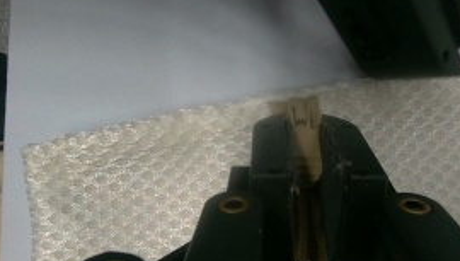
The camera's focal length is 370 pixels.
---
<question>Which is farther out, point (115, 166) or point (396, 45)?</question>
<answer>point (115, 166)</answer>
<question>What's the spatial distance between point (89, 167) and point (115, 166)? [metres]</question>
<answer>0.008 metres</answer>
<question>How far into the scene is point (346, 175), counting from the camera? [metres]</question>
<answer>0.070 metres</answer>
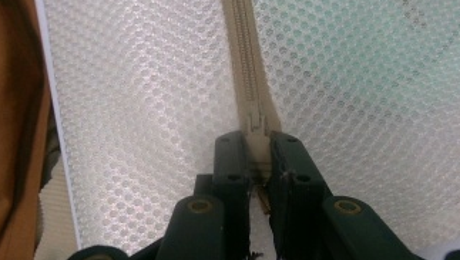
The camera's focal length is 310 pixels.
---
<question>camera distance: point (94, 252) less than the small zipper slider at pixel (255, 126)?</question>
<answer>yes</answer>
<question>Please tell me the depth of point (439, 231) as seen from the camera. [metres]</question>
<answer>0.126 metres</answer>
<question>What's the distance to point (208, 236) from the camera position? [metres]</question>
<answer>0.061 metres</answer>
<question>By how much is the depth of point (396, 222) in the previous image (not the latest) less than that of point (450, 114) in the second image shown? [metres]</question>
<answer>0.082 metres</answer>
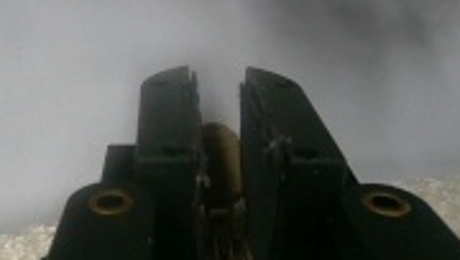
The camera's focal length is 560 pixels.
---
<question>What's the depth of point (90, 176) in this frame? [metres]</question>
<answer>0.120 metres</answer>
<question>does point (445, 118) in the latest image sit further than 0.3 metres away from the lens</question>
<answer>no</answer>
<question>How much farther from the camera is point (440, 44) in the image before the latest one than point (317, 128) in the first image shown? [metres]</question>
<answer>0.053 metres</answer>
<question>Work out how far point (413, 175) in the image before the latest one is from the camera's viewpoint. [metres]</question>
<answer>0.139 metres</answer>
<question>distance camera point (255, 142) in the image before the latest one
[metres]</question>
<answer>0.103 metres</answer>
